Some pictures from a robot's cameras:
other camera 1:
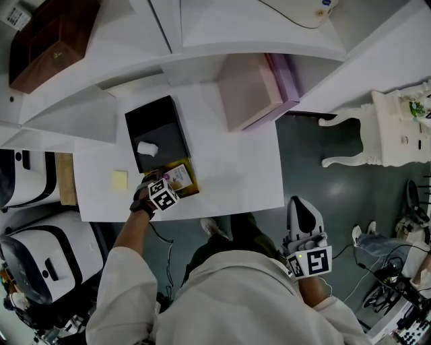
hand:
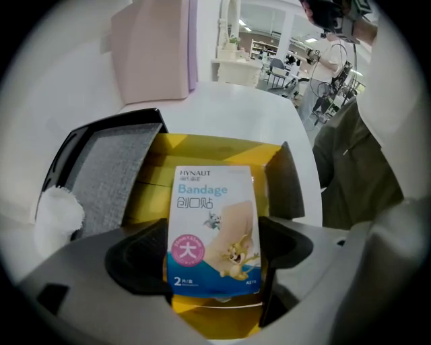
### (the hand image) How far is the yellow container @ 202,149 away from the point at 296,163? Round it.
16 centimeters

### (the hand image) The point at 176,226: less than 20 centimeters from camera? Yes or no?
Yes

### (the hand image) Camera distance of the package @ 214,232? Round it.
8 centimeters

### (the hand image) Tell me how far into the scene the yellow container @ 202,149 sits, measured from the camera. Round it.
13 centimeters

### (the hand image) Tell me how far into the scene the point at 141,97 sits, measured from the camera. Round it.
24 centimeters

